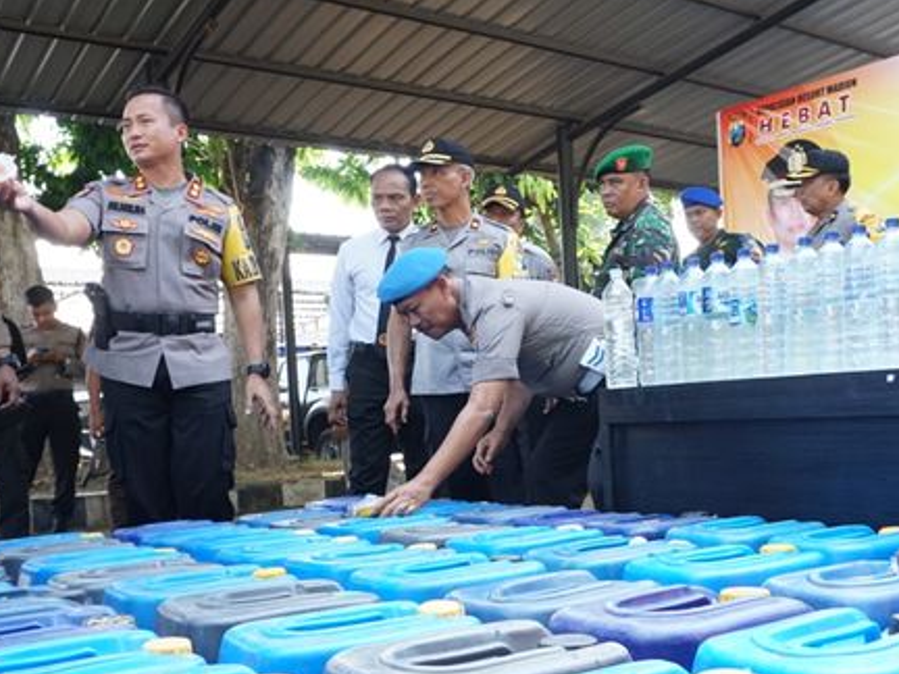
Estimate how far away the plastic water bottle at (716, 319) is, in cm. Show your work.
Endpoints: (717, 259), (718, 380)
True size ≈ 30.4 cm
Apparent size = √((718 - 717)² + (380 - 259)²) = 121 px
Focal length ≈ 1030 px
Depth = focal length × true size / apparent size = 1030 × 30.4 / 121 = 258.8 cm
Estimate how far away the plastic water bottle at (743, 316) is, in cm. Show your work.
Endpoints: (743, 253), (747, 378)
True size ≈ 30.1 cm
Apparent size = √((747 - 743)² + (378 - 253)²) = 125 px
Depth = focal length × true size / apparent size = 1030 × 30.1 / 125 = 248.0 cm
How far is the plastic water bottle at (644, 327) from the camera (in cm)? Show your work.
Endpoints: (647, 270), (643, 385)
True size ≈ 31.5 cm
Apparent size = √((647 - 643)² + (385 - 270)²) = 115 px
Depth = focal length × true size / apparent size = 1030 × 31.5 / 115 = 282.1 cm
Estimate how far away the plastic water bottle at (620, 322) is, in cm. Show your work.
Endpoints: (617, 269), (624, 388)
True size ≈ 35.4 cm
Apparent size = √((624 - 617)² + (388 - 269)²) = 119 px
Depth = focal length × true size / apparent size = 1030 × 35.4 / 119 = 306.4 cm
